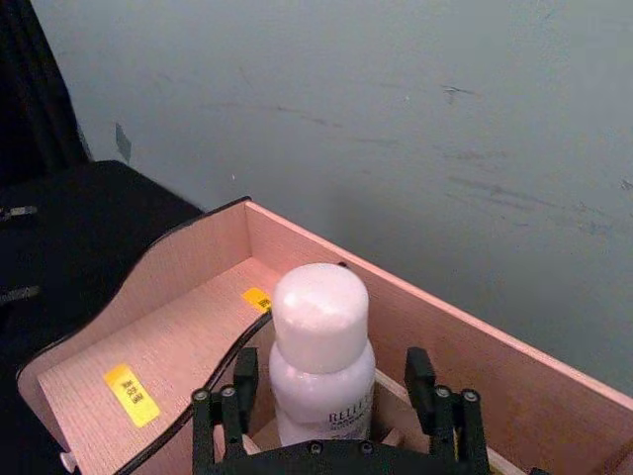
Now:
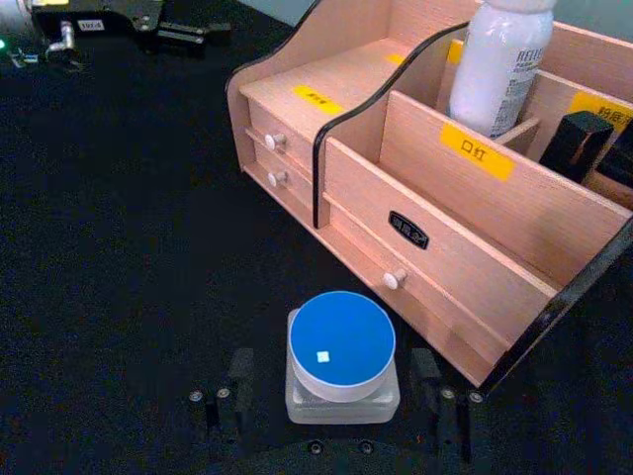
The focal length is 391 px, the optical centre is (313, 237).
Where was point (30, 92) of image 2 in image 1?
out of view
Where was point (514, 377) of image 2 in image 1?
out of view
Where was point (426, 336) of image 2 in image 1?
out of view
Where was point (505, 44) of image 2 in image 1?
[310, 405]
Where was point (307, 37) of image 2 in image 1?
[133, 293]
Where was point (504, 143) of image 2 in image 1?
out of view
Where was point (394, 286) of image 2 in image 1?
out of view
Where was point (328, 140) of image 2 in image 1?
out of view
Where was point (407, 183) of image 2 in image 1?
out of view
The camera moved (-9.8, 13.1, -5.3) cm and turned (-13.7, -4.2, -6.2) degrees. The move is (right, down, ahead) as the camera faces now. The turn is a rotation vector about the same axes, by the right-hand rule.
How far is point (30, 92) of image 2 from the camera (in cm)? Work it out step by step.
In image 1: out of view, so can't triangulate
Estimated depth ≈ 47.6 cm
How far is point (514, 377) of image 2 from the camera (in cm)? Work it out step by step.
In image 1: out of view, so can't triangulate
Estimated depth ≈ 23.8 cm
